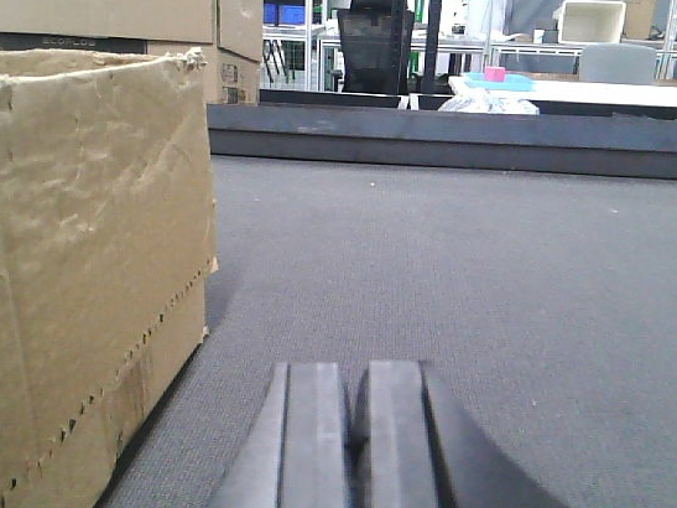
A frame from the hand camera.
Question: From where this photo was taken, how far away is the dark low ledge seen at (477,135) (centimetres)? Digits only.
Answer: 100.0

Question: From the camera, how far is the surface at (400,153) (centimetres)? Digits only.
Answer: 105.2

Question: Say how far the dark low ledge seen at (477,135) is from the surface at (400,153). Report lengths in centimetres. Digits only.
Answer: 13.3

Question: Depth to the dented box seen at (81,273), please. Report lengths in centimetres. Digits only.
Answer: 23.7

